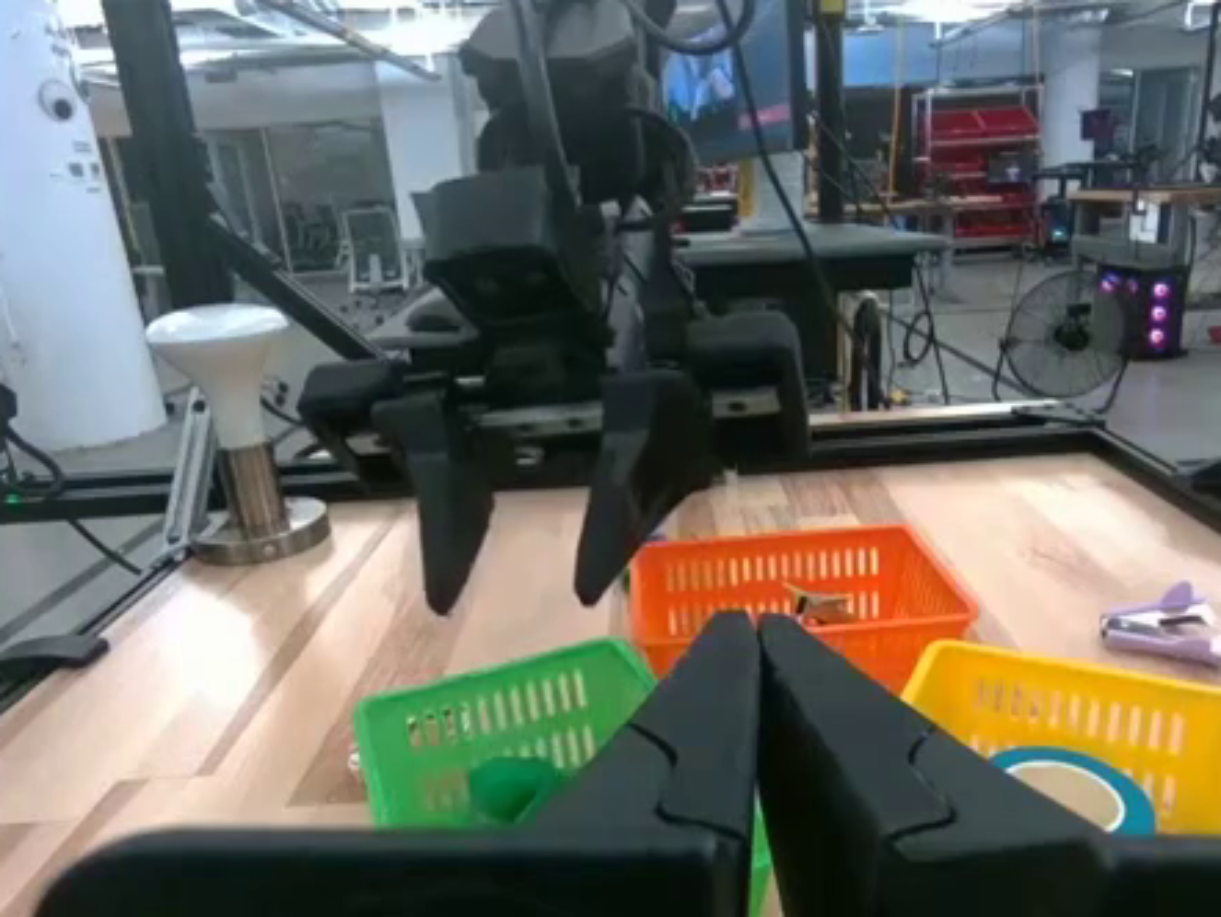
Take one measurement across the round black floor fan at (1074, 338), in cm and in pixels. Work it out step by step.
True span ≈ 48.6 cm
Edges: (1006, 329), (1127, 345)
Span in the image = √((1127 - 1006)² + (345 - 329)²) = 122 px
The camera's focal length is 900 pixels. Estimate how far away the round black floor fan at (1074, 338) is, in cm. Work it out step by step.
Depth = focal length × true span / span in the image = 900 × 48.6 / 122 = 358.5 cm
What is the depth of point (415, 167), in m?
3.964
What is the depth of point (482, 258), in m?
0.289
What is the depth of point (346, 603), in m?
0.572
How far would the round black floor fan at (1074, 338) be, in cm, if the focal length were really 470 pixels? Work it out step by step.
Depth = focal length × true span / span in the image = 470 × 48.6 / 122 = 187.2 cm
